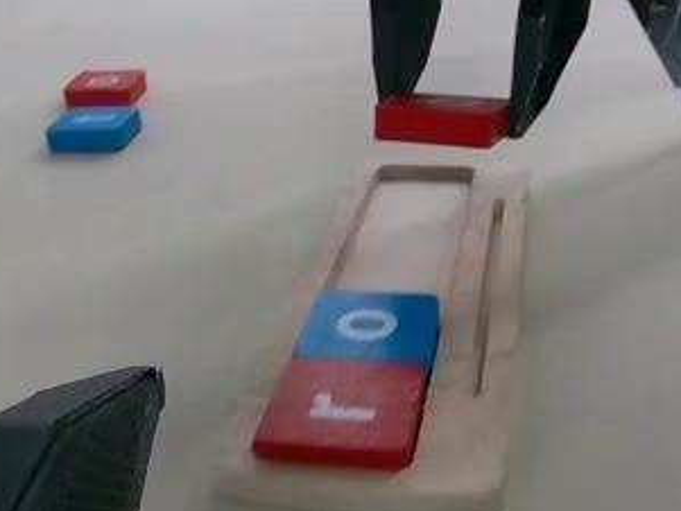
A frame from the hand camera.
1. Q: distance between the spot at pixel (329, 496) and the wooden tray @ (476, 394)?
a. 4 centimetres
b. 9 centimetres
a
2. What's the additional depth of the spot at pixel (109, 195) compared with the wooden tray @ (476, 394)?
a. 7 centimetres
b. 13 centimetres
b
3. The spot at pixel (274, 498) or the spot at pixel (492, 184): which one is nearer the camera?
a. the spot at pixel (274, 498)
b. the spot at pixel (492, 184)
a
